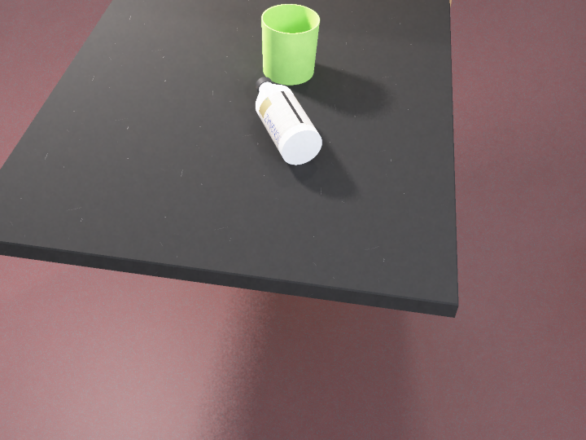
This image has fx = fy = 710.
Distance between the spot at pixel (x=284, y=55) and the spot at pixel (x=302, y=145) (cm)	22
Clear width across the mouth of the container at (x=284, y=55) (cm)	10
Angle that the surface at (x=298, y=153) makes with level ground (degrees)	90
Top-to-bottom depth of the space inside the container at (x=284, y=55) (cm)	10
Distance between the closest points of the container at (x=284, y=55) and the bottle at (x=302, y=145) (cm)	5
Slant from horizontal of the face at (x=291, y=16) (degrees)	88
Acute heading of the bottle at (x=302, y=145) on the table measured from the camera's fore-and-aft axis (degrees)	24
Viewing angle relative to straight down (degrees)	45
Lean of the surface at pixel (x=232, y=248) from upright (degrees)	90
